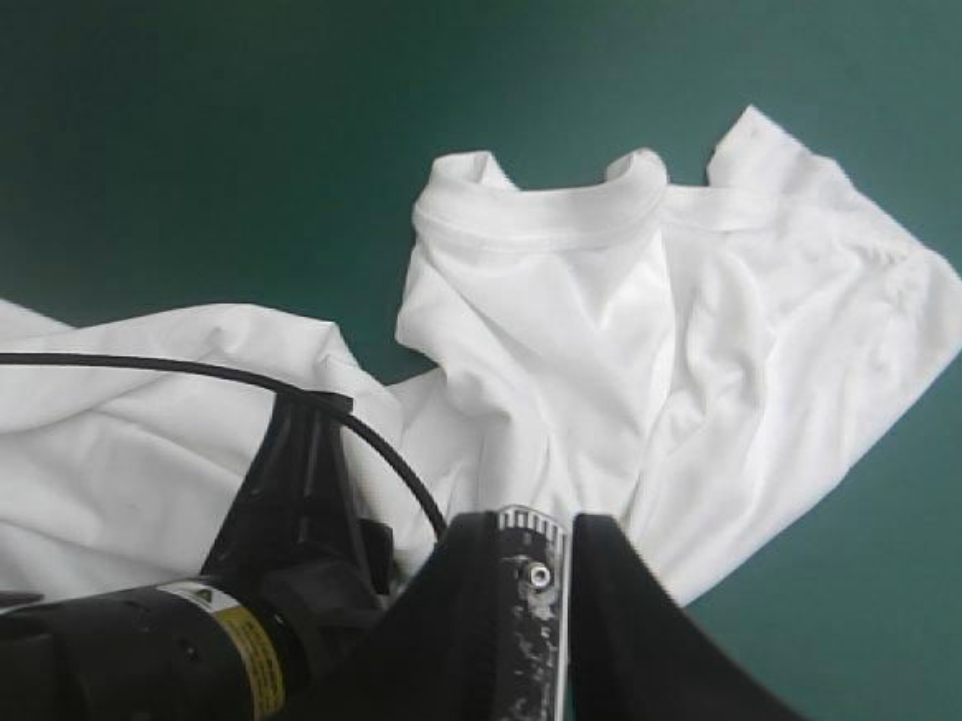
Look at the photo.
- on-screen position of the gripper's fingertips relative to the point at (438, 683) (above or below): Above
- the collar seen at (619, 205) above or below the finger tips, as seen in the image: Above
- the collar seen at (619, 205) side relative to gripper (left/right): Right
